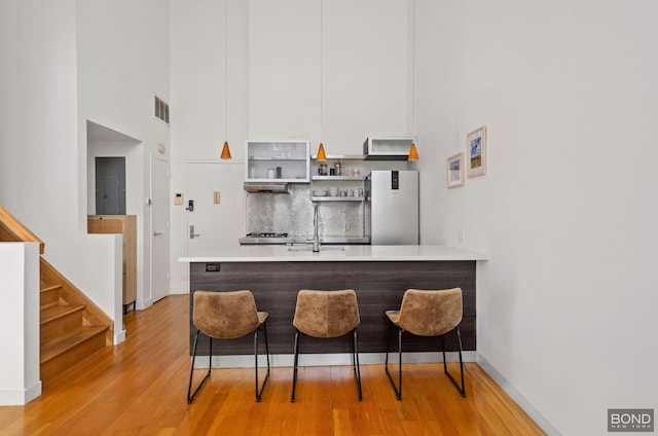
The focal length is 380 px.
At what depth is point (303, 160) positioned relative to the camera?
5.63 meters

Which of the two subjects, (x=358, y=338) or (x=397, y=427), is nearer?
(x=397, y=427)

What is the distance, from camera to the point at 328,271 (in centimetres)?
318

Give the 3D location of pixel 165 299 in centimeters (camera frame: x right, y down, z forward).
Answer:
(-250, 125, 574)

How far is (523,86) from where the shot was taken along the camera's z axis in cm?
250

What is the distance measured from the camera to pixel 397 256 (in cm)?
309

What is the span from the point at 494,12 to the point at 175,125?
4.90m

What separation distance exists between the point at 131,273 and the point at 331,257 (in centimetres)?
323

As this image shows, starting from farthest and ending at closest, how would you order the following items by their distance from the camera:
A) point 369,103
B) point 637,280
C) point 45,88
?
point 369,103, point 45,88, point 637,280

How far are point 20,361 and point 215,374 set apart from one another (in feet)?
4.27

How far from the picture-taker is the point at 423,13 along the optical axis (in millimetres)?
4980

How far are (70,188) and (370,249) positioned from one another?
307cm

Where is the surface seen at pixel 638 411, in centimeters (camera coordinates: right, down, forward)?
(132, 83, 160)

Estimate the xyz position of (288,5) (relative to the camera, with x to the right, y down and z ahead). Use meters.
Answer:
(-0.62, -3.24, 5.75)

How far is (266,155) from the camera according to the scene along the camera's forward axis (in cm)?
557

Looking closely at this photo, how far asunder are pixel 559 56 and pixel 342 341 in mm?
2550

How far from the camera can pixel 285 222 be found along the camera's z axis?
6.02 meters

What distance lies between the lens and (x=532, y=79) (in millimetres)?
2398

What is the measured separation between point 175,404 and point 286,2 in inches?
219

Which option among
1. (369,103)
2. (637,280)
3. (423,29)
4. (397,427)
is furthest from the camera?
(369,103)

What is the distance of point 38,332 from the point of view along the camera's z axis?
2711 mm

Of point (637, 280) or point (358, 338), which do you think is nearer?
point (637, 280)

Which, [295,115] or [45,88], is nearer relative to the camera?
[45,88]
